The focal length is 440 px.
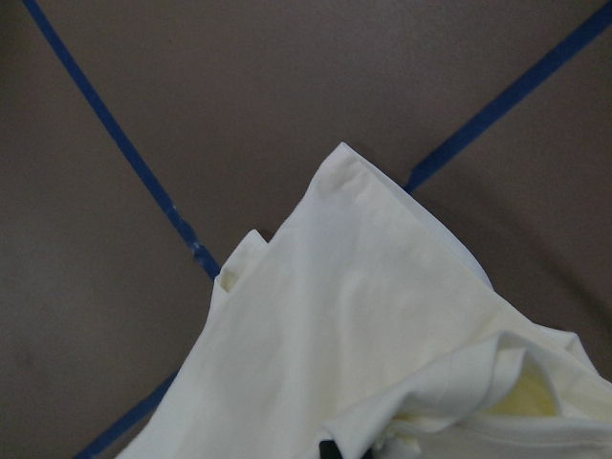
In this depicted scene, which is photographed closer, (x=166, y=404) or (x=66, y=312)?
(x=166, y=404)

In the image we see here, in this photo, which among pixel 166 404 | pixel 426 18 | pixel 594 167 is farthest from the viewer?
pixel 166 404

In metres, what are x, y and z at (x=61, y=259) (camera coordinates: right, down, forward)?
(-0.185, 0.024, 0.333)

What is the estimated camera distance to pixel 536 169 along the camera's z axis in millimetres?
230

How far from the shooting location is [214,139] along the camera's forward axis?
29.3 cm

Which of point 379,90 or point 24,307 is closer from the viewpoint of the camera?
point 379,90

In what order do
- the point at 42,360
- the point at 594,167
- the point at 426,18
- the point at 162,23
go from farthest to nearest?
the point at 42,360, the point at 162,23, the point at 426,18, the point at 594,167

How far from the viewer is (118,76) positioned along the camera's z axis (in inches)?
12.72

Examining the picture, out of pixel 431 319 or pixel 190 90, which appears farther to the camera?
pixel 190 90

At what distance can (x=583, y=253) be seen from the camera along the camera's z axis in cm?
22.1

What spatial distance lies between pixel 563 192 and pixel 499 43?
87mm

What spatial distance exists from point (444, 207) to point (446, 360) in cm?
9.7

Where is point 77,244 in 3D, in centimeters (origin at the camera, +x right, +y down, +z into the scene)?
(-17.1, 1.2, 32.9)

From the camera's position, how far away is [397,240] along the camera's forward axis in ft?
0.783

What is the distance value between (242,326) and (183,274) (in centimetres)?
6.0

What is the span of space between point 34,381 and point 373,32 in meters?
0.348

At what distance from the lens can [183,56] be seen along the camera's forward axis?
0.304 m

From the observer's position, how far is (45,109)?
1.134 feet

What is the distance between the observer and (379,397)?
0.161 m

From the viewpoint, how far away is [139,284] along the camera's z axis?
30.8 cm

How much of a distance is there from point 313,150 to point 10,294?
10.69 inches

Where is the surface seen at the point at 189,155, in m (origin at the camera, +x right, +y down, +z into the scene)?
(-0.079, -0.049, 0.299)

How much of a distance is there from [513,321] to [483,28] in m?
0.158
